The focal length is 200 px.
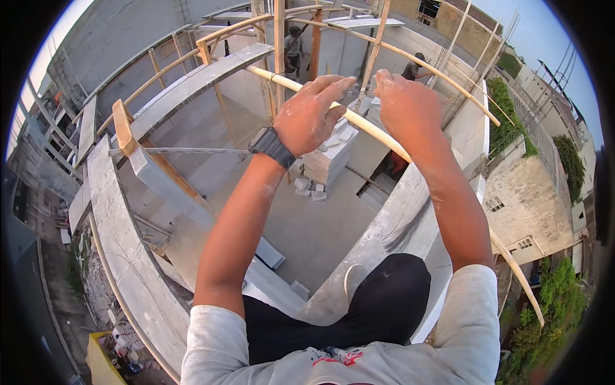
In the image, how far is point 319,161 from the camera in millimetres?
2220

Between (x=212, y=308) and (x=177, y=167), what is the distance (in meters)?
2.15

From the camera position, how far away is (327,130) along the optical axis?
0.930 feet

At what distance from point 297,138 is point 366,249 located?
24.61 inches

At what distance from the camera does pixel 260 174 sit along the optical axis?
266 millimetres

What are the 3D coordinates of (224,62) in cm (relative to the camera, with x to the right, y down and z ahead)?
(-71.6, -114.8, 130.4)

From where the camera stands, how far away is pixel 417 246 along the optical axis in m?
0.74

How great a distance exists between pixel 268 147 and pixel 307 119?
65mm

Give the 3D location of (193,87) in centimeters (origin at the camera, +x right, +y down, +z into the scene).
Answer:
(-85.7, -81.1, 114.1)

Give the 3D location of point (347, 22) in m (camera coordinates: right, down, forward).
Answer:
(0.515, -2.219, 1.771)

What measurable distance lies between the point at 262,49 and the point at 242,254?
1767 millimetres

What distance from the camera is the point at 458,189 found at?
20.0 cm

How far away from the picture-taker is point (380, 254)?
743 mm

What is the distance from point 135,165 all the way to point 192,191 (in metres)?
1.74

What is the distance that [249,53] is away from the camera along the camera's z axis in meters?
1.33

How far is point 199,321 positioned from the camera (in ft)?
0.69

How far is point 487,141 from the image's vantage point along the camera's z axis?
1199 mm
